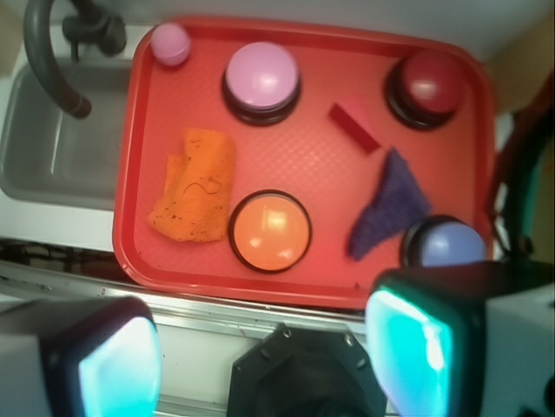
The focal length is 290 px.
I'm checking: the spot at [504, 69] further than 44 cm from the camera?
No
What's the camera's distance to the spot at [199, 252]?
Roughly 30.0 cm
Tell me the distance from the camera to the spot at [72, 290].
Roughly 27.9 cm
Roughly how far is the spot at [199, 252] from the spot at [129, 81] in the actual scene?
Roughly 20.8 cm
Can you tell how far the spot at [304, 210] is from the camera?
Roughly 28.3 cm
i need the depth for the spot at [466, 254]
Roughly 27.3 cm
How far away from the viewer does the spot at [445, 151] sit?
Roughly 30.6 cm
Find the distance between the spot at [445, 151] and the spot at [504, 69].
Roughly 11.6 cm
